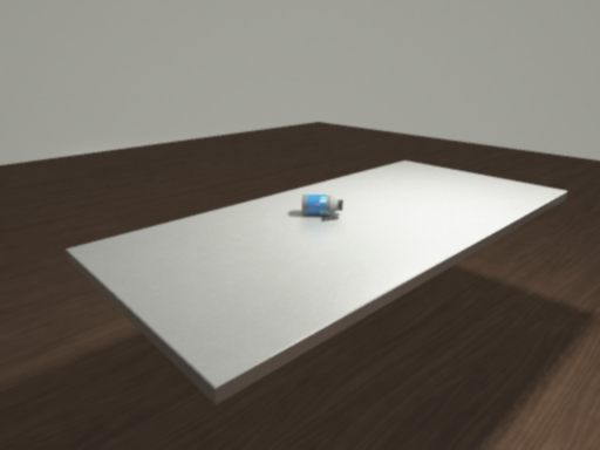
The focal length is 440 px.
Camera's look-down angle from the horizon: 21 degrees
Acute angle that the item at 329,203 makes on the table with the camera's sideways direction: 5 degrees
